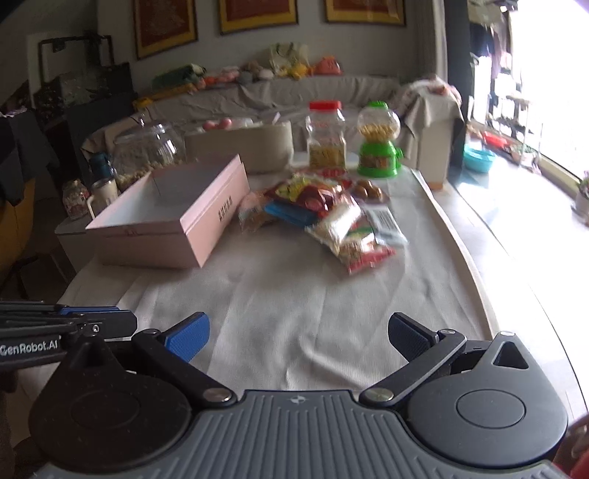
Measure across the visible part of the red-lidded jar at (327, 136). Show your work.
Real size ≈ 6.9 cm
Endpoints: (309, 136), (344, 136)
Size in pixels = 344 - 309 = 35 px
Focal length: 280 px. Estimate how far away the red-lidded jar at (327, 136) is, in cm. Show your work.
Depth = focal length · real size / size in pixels = 280 · 6.9 / 35 = 55.2 cm
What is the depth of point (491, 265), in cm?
105.3
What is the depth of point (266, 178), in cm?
53.6
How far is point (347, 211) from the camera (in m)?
0.341
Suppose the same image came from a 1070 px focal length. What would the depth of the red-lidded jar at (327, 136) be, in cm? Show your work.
Depth = focal length · real size / size in pixels = 1070 · 6.9 / 35 = 210.9 cm
